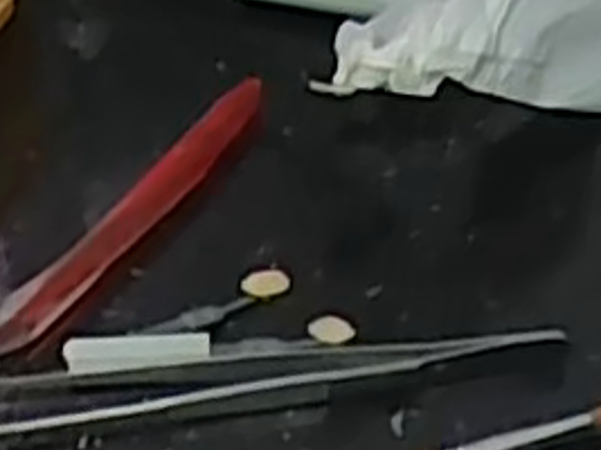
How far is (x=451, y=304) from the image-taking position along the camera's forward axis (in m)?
0.338

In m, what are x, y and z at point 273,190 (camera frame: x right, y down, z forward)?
(-0.007, -0.009, 0.370)

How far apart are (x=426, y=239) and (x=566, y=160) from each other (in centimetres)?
5.9

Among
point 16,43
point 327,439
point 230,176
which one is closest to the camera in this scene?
point 327,439

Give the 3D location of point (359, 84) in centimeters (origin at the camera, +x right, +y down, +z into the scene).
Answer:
(1.7, -4.0, 38.7)

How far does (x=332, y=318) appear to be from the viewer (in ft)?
1.063

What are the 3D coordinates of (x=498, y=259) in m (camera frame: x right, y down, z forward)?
(0.051, 0.009, 0.350)

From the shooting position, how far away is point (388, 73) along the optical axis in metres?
0.385

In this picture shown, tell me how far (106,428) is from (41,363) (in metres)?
0.025

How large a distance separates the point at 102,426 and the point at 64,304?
0.124 ft

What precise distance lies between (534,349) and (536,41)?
0.403ft

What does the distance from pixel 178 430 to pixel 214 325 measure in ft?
0.101

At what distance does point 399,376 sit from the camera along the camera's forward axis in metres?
0.313

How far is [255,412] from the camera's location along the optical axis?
311 millimetres

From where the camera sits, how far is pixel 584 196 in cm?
36.9

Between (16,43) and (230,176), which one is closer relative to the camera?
(230,176)

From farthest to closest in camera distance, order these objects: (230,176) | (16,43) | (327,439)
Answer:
(16,43) > (230,176) > (327,439)

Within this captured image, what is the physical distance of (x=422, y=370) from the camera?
0.314m

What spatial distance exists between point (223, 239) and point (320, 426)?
0.208 feet

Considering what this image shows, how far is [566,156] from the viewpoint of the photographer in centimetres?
39.4

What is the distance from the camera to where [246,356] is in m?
0.316
